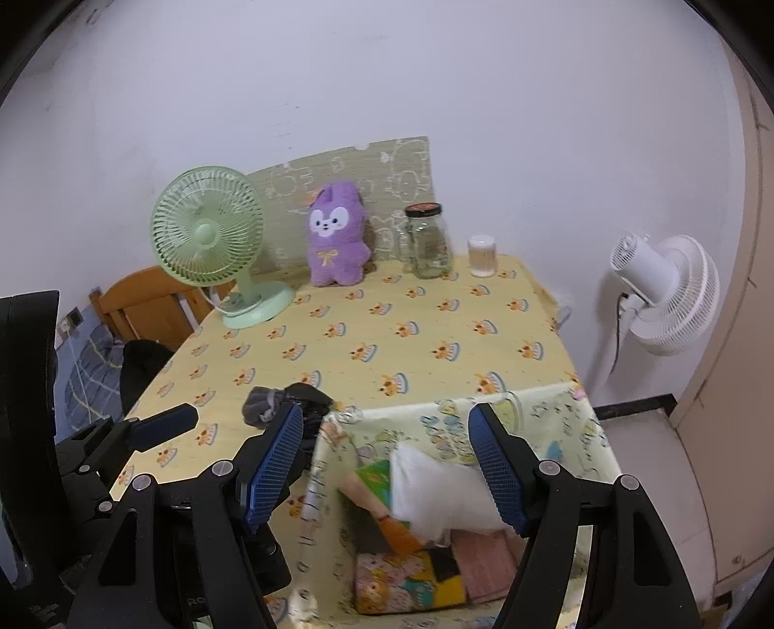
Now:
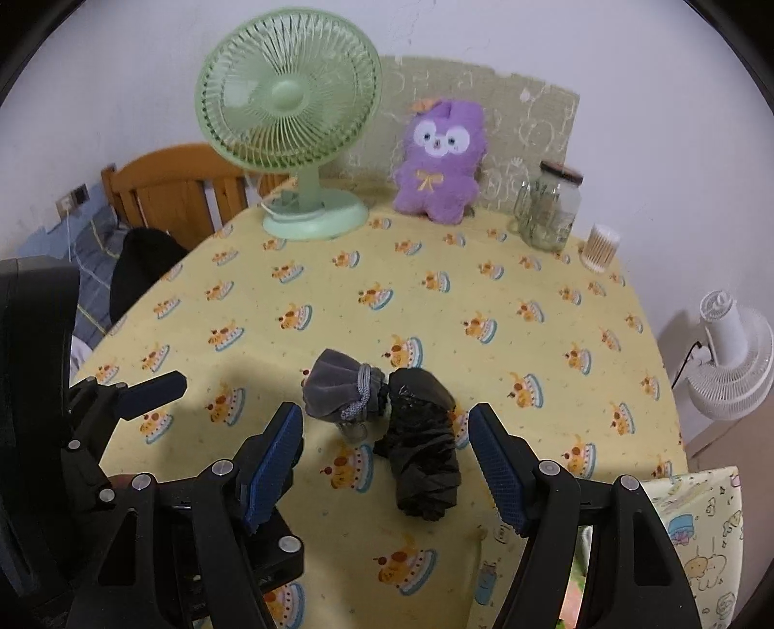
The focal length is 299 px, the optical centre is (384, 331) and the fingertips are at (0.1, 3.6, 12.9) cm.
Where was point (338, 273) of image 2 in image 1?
[271, 343]
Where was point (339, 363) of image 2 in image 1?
[260, 391]
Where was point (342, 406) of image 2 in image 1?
[260, 413]
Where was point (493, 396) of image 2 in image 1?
[367, 394]
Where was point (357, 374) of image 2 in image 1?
[267, 394]
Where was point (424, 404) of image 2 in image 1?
[303, 402]
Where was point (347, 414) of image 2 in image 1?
[265, 418]
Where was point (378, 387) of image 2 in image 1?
[280, 399]
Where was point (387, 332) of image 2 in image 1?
[299, 371]
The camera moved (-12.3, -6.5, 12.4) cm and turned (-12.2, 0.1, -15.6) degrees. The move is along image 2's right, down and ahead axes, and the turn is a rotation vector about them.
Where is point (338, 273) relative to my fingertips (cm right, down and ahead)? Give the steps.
Same point in image 1: (271, 343)
Lens distortion: too large to triangulate
Estimated depth: about 34.7 cm
Right of the camera: about -5.5 cm
Down from the camera: about -6.9 cm
Offset = (right, down, depth) - fingertips = (-5.5, -6.9, 34.7) - (0.1, 3.6, 12.9) = (-5.6, -10.5, 21.8) cm
Would closing now pinch that exact spot? no
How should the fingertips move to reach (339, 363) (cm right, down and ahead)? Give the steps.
Same point in image 1: (260, 391)
Lens distortion: too large to triangulate
Estimated depth: about 21.4 cm
Right of the camera = (x - centre x) * depth / focal length = (339 - 384) * 21.4 / 299 = -3.2 cm
Down from the camera = (y - centre y) * depth / focal length = (363 - 331) * 21.4 / 299 = 2.3 cm
Offset = (right, down, depth) - fingertips = (-3.2, 2.3, 21.4) - (0.1, 3.6, 12.9) = (-3.3, -1.3, 8.5) cm
Would closing now pinch that exact spot? no
